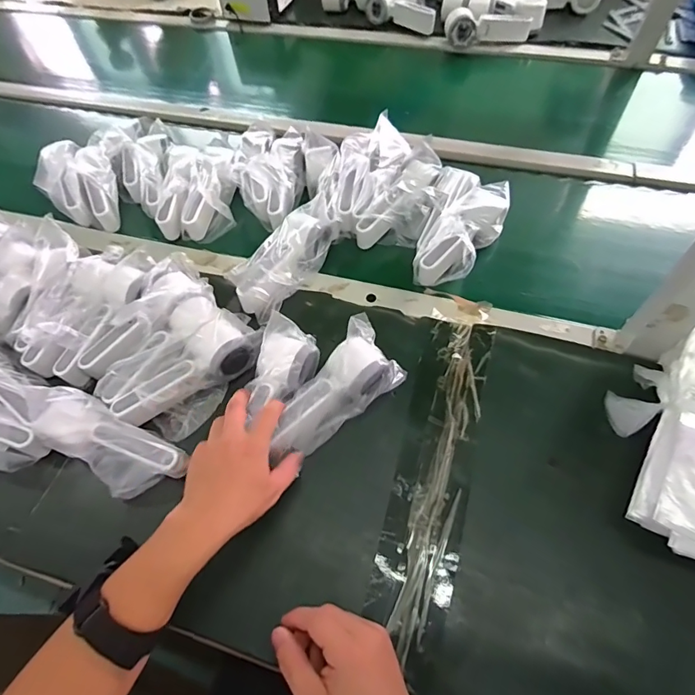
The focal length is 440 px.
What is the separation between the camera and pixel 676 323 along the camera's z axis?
451mm

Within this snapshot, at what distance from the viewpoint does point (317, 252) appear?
0.607 meters

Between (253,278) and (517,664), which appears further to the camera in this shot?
(253,278)

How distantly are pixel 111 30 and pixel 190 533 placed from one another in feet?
5.069

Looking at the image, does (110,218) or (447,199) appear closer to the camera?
(447,199)

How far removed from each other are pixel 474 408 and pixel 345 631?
0.260 m

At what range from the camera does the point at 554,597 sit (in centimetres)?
39.8

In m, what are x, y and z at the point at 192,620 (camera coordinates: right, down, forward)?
(-0.144, 0.254, 0.403)

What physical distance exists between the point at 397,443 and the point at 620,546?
0.227 m

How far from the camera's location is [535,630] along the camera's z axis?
387mm

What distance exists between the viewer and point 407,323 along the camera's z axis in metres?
0.564

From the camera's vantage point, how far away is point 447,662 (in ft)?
1.245

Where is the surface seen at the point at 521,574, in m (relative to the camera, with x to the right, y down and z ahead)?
(0.165, 0.215, 0.411)

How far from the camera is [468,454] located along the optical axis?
1.535 feet

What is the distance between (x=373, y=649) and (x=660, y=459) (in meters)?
0.310

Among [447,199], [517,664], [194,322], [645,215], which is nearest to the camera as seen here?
[517,664]

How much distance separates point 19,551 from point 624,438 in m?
0.639

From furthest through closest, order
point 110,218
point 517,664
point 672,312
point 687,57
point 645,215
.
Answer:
point 645,215 > point 687,57 > point 110,218 > point 672,312 > point 517,664

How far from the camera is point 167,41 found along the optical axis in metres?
1.694

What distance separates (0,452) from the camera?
1.500 feet

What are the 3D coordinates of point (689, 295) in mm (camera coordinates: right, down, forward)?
(325, -49, 417)

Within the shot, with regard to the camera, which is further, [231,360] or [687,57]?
[687,57]

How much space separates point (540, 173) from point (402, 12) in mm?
531
